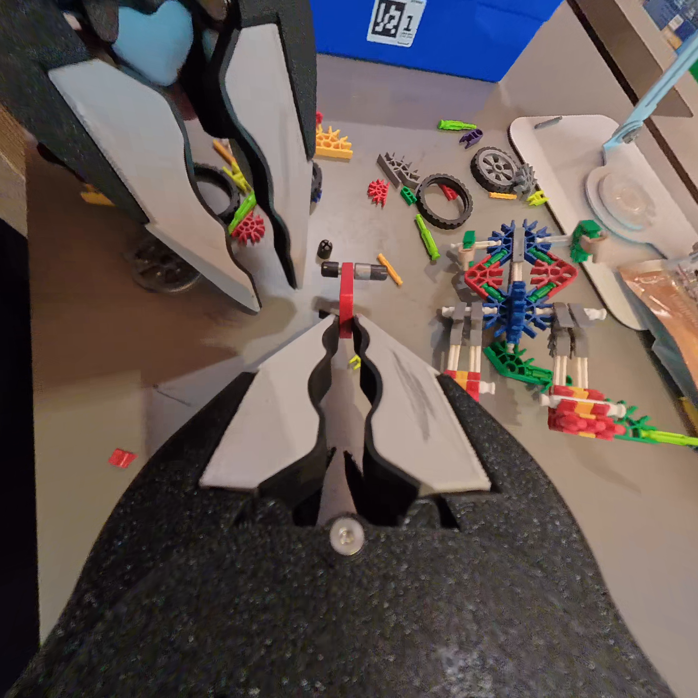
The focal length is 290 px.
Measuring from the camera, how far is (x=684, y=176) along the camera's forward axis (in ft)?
1.083

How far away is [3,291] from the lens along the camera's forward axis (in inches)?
5.56

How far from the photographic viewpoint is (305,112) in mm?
114

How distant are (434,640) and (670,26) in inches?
88.95

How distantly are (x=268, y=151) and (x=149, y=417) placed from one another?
0.133m

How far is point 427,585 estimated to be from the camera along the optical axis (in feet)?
0.149

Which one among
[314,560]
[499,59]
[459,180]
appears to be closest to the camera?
[314,560]

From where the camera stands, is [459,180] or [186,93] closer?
[186,93]

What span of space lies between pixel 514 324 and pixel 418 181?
14.0 cm

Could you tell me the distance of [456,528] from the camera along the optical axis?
58 mm

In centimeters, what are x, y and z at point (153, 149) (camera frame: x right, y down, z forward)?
(-6.3, -6.5, 9.5)

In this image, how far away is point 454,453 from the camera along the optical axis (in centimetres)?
7.1

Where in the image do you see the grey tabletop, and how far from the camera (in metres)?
(377, 94), 0.251 metres

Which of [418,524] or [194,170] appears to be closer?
[418,524]

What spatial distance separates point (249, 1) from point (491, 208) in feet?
0.700

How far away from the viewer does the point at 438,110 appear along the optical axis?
263 mm

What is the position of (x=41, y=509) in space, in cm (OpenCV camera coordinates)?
(-13.1, 6.8, 12.5)

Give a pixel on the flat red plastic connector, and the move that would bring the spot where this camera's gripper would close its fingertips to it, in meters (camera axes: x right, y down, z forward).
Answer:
(346, 292), offset (-0.002, -0.012, -0.015)

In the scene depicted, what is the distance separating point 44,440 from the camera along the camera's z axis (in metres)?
0.132
